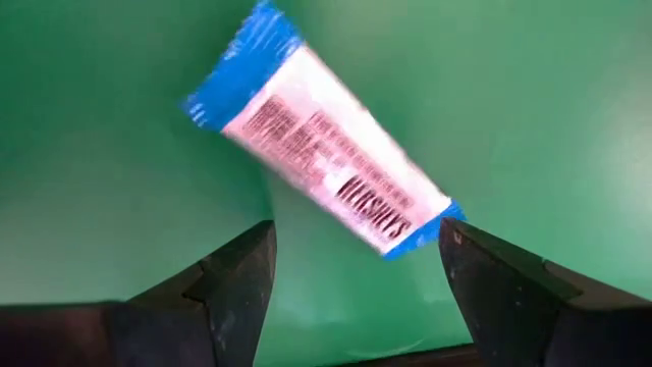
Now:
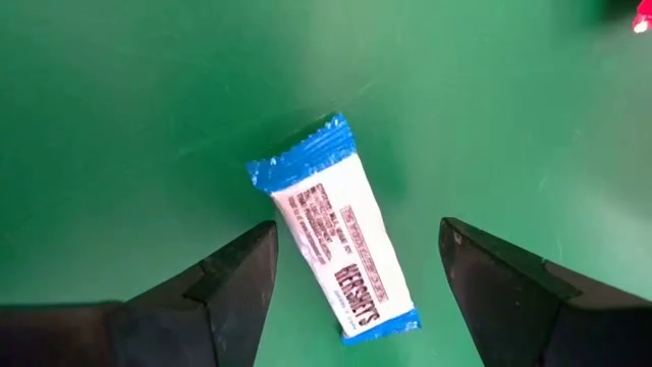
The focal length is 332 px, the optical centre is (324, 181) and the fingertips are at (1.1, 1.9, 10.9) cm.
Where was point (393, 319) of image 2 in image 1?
[430, 221]
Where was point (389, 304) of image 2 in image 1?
[418, 207]
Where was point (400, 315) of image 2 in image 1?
[438, 215]
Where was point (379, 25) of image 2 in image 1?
out of view
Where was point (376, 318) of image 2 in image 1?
[408, 226]
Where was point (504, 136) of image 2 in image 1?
out of view
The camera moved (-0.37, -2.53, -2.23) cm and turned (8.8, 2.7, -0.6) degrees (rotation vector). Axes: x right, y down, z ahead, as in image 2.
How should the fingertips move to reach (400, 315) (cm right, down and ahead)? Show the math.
Same point in image 1: (438, 215)
Lens distortion: small
With the camera's turn undone = (438, 215) rotated by (-8.8, -2.7, 0.6) degrees = (423, 268)
Disparity in y = 268 − 315 = -47 px
Pixels from centre = 268 − 181 = 87 px
Depth = (focal length × move down − pixels from centre × move ahead) ÷ disparity = (332 × (-2.53) − 87 × (-2.23)) ÷ (-47) = (-839.96 − (-194.01)) ÷ (-47) = -645.95 ÷ (-47) = 13.7 cm
Right of the camera = (x − centre x) × depth ÷ focal length = (400 − 324) × 13.7 ÷ 332 = 3.1 cm
Down from the camera = (y − centre y) × depth ÷ focal length = (315 − 181) × 13.7 ÷ 332 = 5.5 cm
From the fingertips = (right, down, depth) − fingertips = (3.1, 5.5, 13.7) − (1.1, 1.9, 10.9) = (2.0, 3.6, 2.8) cm
If I closed now, would that point be between the fingertips? no
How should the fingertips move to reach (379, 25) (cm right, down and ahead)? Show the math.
Same point in image 1: out of view, so can't triangulate
Depth by eye ≈ 9.4 cm
Right of the camera = (x − centre x) × depth ÷ focal length = (379 − 324) × 9.4 ÷ 332 = 1.6 cm
Down from the camera = (y − centre y) × depth ÷ focal length = (25 − 181) × 9.4 ÷ 332 = -4.4 cm
From the fingertips = (right, down, depth) − fingertips = (1.6, -4.4, 9.4) − (1.1, 1.9, 10.9) = (0.5, -6.3, -1.5) cm
If I closed now, would that point be between the fingertips? no
